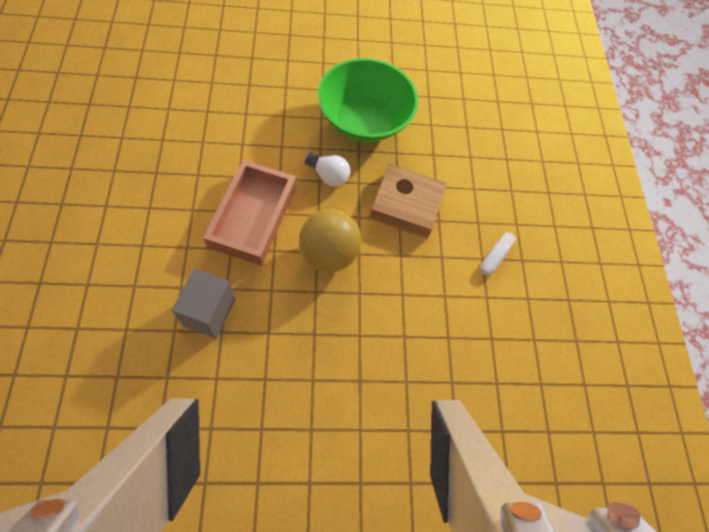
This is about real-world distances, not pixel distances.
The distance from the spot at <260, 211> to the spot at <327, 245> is 97 millimeters.
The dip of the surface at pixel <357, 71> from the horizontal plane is 63°.
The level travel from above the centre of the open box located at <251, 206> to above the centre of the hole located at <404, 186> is 151 millimeters.
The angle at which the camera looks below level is 65°.
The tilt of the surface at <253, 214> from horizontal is 0°.
